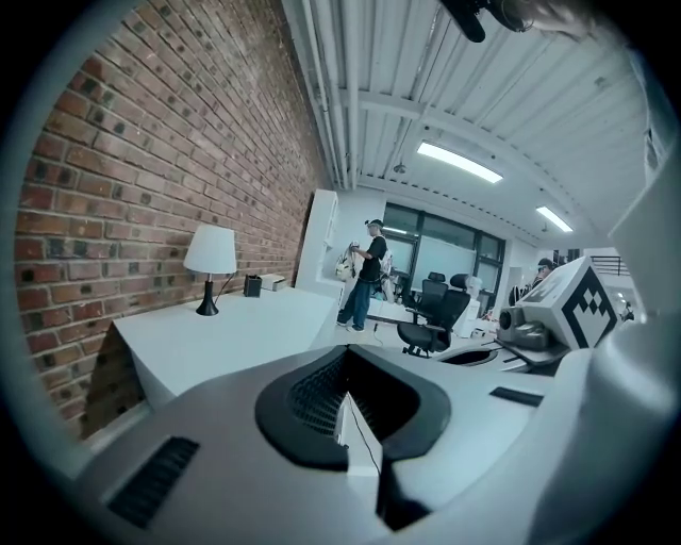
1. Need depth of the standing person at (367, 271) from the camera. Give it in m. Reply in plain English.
From the lens, the standing person at (367, 271) is about 2.345 m away.
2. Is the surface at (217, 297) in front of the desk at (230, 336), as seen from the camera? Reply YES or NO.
NO
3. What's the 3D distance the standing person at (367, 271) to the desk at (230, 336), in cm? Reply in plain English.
The real-world distance between the standing person at (367, 271) and the desk at (230, 336) is approximately 204.4 cm.
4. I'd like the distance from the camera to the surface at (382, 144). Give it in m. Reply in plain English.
The distance from the camera to the surface at (382, 144) is 1.973 m.
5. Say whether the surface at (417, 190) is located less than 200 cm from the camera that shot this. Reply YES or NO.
NO
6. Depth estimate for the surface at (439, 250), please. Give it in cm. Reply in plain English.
The surface at (439, 250) is at a depth of 321.8 cm.
